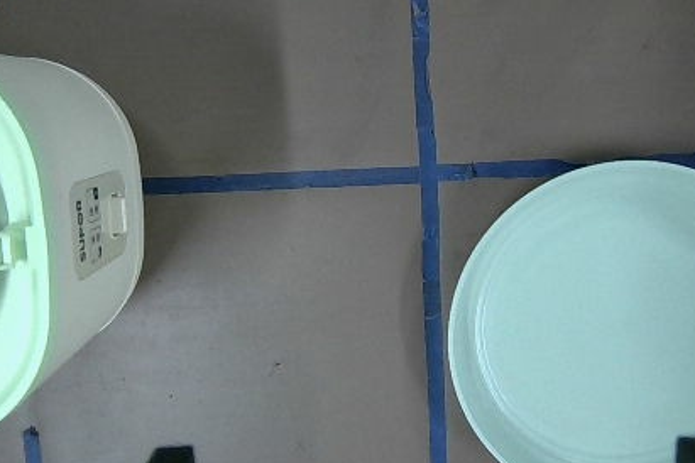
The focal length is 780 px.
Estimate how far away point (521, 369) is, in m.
0.456
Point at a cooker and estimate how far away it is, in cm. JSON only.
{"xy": [65, 157], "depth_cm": 33.1}
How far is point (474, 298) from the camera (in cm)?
44.5
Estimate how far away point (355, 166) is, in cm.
45.6
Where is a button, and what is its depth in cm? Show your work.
Pixel: (117, 215)
Endpoints: (113, 194), (117, 237)
Apparent span = √((117 - 113)² + (237 - 194)²) = 43 px
Physical span ≈ 2.1 cm
Depth = focal length × physical span / apparent span = 780 × 2.1 / 43 = 38.1 cm
